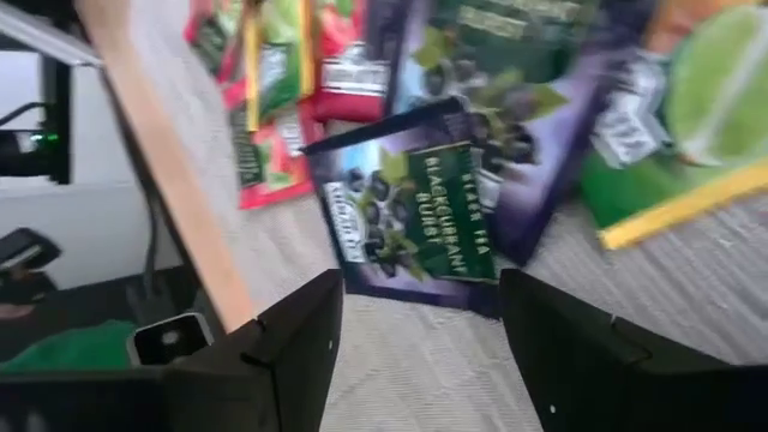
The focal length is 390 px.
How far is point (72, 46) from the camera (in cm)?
37.4
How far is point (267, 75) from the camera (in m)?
0.171
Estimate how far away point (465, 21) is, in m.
0.100
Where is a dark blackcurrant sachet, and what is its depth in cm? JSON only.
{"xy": [413, 210], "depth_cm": 12.3}
